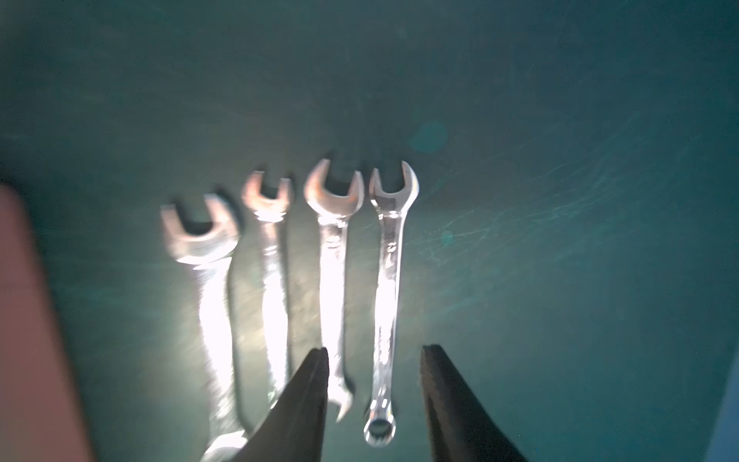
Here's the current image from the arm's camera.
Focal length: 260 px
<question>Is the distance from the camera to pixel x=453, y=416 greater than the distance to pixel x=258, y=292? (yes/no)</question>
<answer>No.</answer>
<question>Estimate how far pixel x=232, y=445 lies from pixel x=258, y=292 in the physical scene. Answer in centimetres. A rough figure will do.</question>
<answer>10</answer>
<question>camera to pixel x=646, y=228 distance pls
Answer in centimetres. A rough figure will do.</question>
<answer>15</answer>
